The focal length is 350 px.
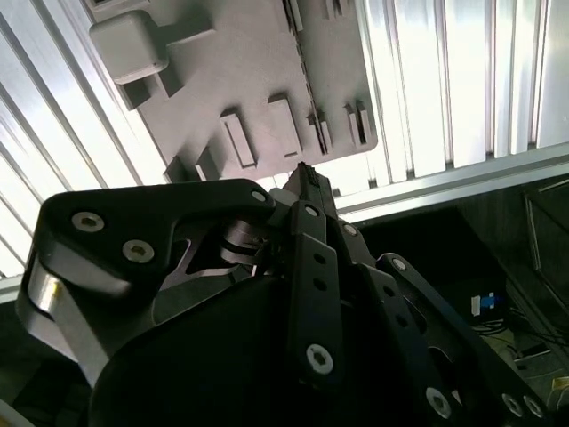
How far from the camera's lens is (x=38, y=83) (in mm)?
325

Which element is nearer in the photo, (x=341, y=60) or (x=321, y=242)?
(x=321, y=242)

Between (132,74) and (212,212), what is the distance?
0.398 feet

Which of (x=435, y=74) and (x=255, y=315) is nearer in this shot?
(x=255, y=315)

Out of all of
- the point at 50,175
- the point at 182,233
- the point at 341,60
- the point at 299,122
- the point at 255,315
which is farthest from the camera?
the point at 50,175

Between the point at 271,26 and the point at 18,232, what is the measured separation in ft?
1.241

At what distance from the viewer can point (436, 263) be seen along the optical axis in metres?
1.125

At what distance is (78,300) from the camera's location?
75mm

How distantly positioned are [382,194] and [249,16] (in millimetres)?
216

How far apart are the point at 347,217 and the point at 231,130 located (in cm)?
16.0

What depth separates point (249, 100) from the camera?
322mm

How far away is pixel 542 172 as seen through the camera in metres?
0.358

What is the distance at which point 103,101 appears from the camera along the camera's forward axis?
334 millimetres

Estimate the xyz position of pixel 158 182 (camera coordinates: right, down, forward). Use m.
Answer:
(-0.134, -0.030, 0.378)

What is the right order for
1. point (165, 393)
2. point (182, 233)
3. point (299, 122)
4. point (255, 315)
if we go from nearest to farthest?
point (165, 393)
point (255, 315)
point (182, 233)
point (299, 122)

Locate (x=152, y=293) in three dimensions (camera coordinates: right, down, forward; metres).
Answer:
(-0.029, 0.018, 0.078)

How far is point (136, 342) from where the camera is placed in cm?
6.3

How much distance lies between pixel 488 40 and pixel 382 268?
0.930 ft

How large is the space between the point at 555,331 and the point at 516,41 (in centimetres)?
124.9

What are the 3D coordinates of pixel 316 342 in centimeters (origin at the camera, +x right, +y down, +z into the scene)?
(0.7, 2.6, 7.1)

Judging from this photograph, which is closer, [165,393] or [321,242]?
[165,393]

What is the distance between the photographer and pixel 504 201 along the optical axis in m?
1.226

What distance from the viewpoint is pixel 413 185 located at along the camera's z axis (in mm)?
372
